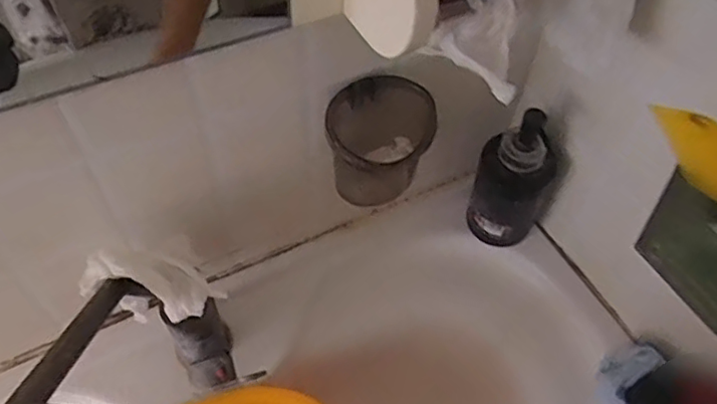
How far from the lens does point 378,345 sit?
69.3cm

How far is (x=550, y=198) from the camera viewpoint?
706 millimetres

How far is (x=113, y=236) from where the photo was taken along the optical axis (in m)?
0.522

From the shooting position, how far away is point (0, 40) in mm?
537

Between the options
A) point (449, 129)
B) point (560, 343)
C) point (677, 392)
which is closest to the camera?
point (677, 392)

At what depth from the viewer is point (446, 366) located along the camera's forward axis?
26.79 inches

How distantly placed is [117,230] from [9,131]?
14.5 centimetres

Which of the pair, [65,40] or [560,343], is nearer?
[560,343]

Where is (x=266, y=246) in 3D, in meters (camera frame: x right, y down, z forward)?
(-0.101, 0.049, 0.655)

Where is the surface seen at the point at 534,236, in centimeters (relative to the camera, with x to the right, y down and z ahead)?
(21.5, 4.2, 72.9)

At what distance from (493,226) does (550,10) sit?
26.9 cm

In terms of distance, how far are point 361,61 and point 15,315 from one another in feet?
1.285

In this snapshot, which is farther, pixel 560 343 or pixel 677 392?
pixel 560 343

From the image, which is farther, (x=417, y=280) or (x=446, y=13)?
(x=417, y=280)

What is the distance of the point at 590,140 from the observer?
0.621 m

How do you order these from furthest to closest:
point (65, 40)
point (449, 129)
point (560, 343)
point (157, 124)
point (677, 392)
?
point (65, 40), point (449, 129), point (560, 343), point (677, 392), point (157, 124)

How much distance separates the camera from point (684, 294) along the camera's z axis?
467 millimetres

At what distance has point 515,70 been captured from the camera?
669mm

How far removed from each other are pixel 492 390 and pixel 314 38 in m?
0.430

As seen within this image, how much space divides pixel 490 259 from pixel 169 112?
16.65 inches

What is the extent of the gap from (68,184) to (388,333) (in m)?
0.386

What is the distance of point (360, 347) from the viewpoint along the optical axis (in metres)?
0.694
